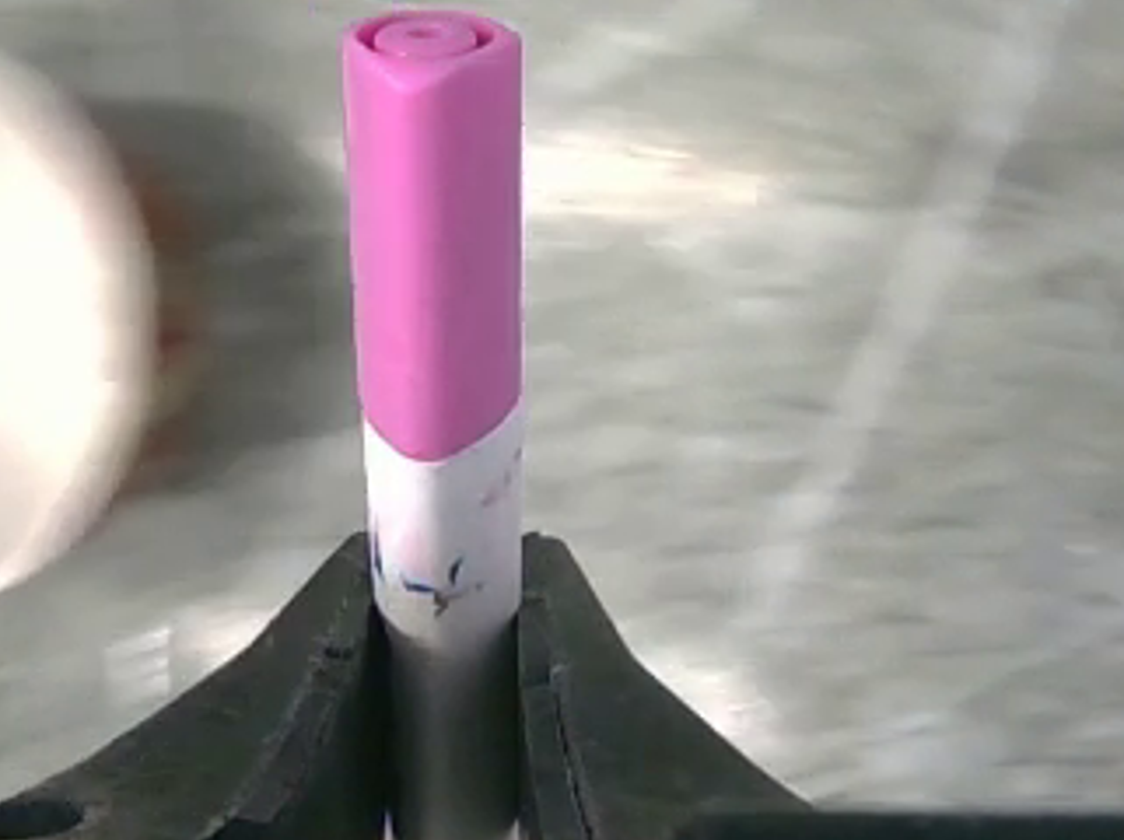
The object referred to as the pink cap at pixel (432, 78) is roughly 1.4 inches long.
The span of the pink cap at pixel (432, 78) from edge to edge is 0.5 inches.
